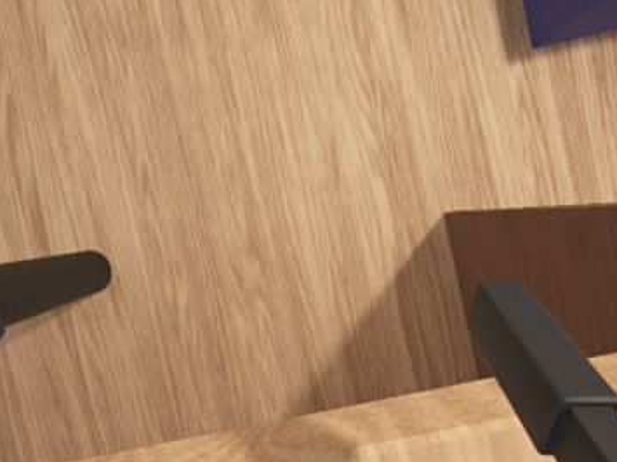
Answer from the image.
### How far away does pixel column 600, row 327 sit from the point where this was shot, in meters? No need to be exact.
Depth: 0.50 m.

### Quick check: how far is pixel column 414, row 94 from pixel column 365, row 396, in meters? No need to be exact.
~0.60 m

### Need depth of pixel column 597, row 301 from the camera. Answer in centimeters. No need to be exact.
50 cm, roughly.

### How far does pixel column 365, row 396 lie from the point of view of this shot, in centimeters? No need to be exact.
Estimated at 93 cm.

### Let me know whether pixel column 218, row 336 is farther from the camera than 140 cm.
Nope.

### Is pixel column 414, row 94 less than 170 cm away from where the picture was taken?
Yep.

